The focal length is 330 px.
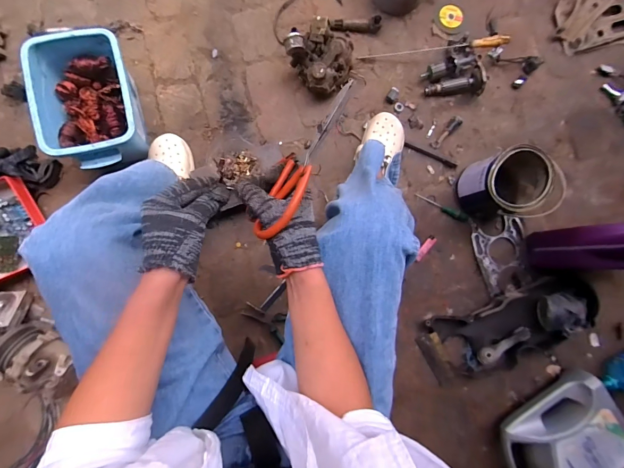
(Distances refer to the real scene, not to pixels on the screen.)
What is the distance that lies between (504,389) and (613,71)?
864 millimetres

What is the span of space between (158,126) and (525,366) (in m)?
1.11

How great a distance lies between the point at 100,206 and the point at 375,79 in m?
0.73

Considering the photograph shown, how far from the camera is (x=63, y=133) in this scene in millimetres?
711

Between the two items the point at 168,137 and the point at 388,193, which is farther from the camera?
the point at 168,137

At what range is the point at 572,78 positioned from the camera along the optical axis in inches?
33.74

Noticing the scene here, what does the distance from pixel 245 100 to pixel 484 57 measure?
646 mm

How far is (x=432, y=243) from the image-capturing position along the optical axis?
0.83 meters

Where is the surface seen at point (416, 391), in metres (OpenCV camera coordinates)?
(0.263, 0.395, 0.817)

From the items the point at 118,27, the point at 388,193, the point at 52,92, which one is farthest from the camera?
the point at 118,27

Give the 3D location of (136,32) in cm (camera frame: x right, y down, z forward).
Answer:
(-45.5, -52.1, 84.5)

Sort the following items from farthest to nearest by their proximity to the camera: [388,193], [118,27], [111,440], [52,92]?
[118,27] > [52,92] > [388,193] > [111,440]

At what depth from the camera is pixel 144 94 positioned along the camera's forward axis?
843mm

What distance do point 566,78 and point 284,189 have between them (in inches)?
36.09

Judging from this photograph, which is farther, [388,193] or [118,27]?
[118,27]

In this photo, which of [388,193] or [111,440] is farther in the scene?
[388,193]

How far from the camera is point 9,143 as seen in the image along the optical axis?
81.3 centimetres

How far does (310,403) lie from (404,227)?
23.4 cm

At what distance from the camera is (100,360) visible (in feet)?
1.12

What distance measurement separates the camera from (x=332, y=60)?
0.78 meters

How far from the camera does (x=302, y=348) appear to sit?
0.40 m

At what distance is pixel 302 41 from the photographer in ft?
2.61

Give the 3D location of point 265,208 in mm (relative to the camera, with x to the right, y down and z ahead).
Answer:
(-51, -28, 360)
